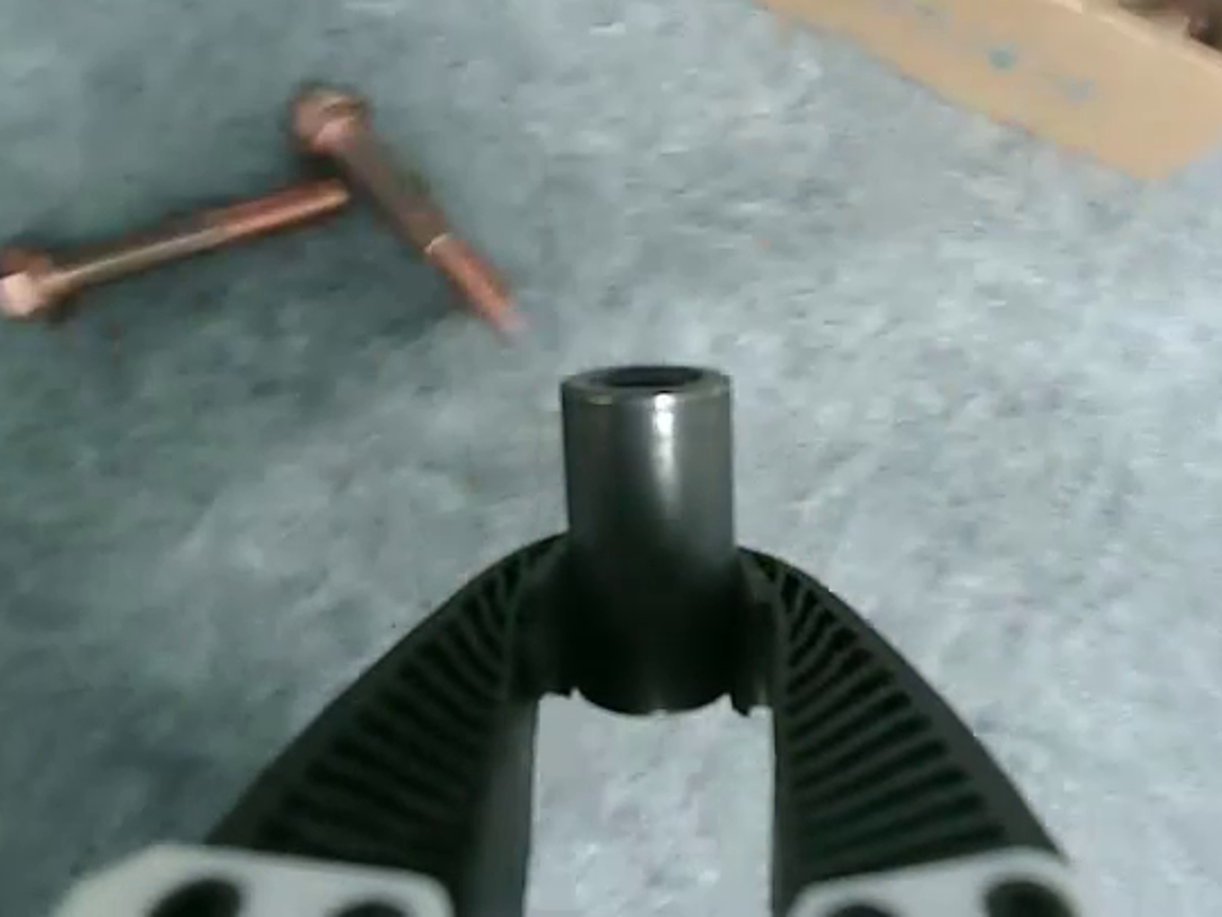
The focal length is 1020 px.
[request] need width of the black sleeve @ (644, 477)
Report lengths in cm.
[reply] 1.8 centimeters
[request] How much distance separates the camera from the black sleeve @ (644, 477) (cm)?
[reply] 10.2 centimeters
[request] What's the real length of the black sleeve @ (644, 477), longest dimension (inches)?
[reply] 1.5 inches
